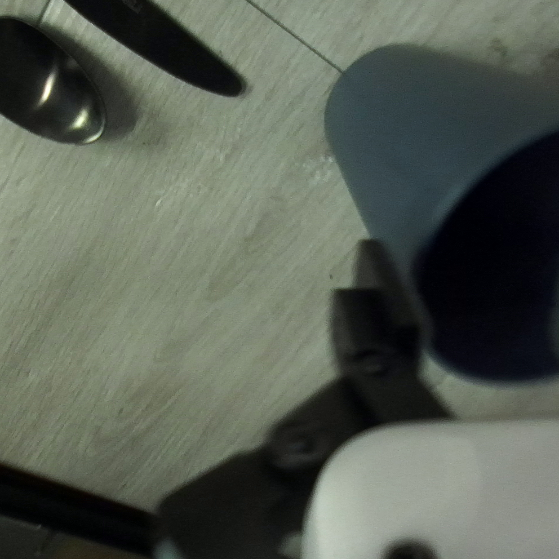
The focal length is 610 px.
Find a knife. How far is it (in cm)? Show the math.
Position in the image: (155, 36)
Edge pixels: (131, 49), (161, 10)
Size in pixels = √((161 - 131)² + (49 - 10)²) = 49 px
True size ≈ 2.1 cm
Distance from the camera = focal length · true size / size in pixels = 610 · 2.1 / 49 = 26.1 cm
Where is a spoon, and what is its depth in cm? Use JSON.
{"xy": [27, 76], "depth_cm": 25.2}
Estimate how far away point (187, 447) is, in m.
0.395
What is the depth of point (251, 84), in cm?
27.8
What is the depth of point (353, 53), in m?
0.277
